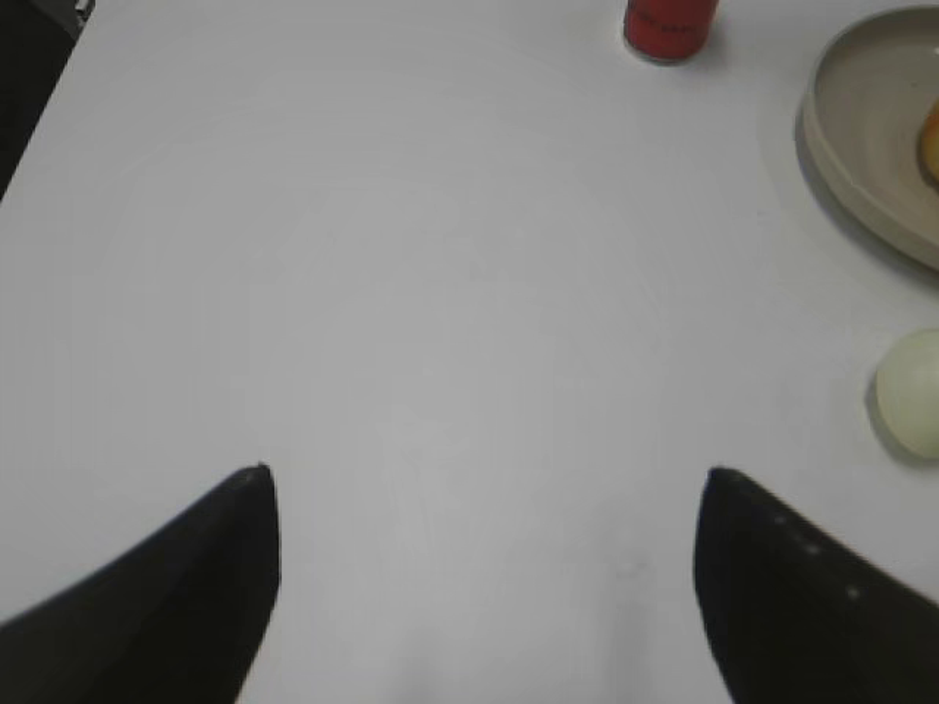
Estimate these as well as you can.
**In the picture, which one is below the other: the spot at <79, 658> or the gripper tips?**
The spot at <79, 658>.

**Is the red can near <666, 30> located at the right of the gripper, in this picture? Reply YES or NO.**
YES.

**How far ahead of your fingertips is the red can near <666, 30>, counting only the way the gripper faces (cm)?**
37.4 cm.

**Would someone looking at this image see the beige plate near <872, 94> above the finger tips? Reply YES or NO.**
YES.

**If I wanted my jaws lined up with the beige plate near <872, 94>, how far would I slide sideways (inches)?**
9.1 in to the right.

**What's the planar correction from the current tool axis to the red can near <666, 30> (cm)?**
11.2 cm to the right, 9.0 cm up.

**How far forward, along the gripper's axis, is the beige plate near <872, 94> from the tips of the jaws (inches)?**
13.8 in.

